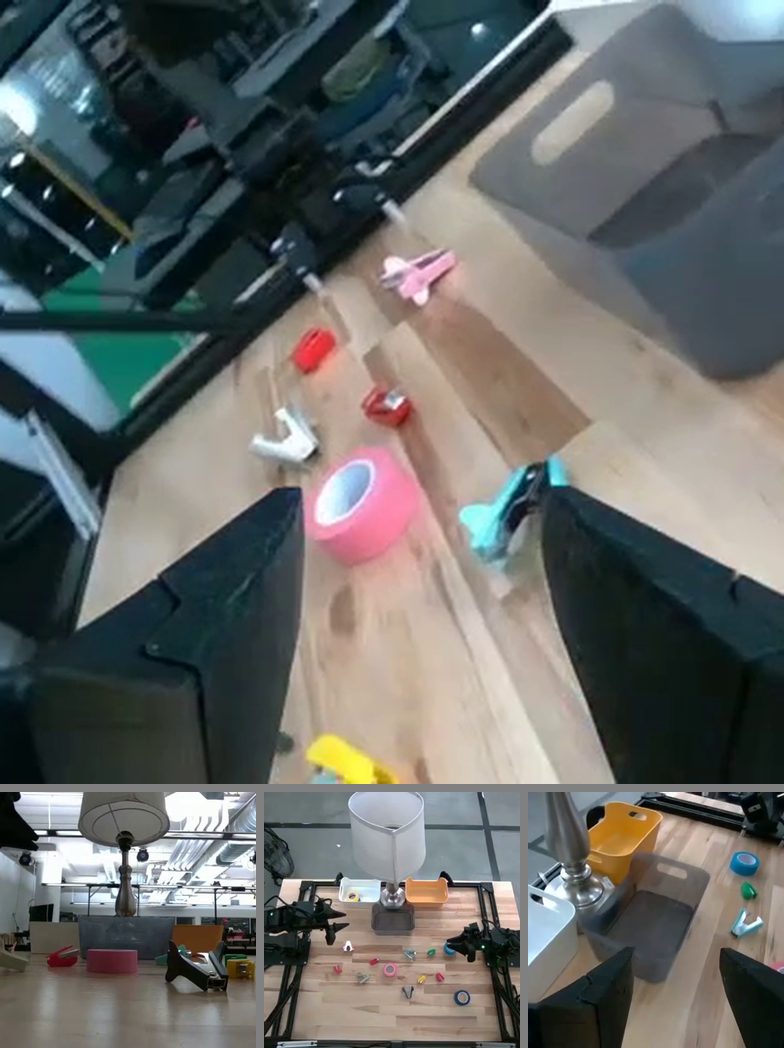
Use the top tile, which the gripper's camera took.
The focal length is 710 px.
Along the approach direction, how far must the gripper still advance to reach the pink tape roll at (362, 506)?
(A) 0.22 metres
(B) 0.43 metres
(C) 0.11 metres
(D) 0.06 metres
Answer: A
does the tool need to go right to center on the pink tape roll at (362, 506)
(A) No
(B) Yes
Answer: A
